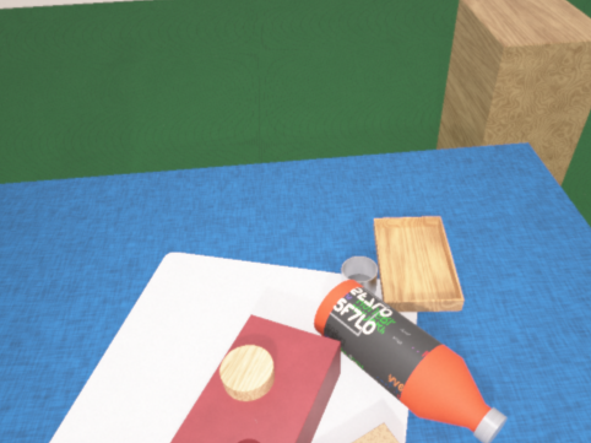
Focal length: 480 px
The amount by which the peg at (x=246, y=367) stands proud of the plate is 0.017 metres.
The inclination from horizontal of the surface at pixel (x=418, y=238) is 0°.
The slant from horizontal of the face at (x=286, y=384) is 0°.
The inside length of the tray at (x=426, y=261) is 0.139 metres.
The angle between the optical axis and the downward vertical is 49°.
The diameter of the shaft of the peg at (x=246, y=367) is 0.046 metres.
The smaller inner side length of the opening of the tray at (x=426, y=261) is 0.084 metres.
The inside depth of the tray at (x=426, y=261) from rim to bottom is 0.016 metres.
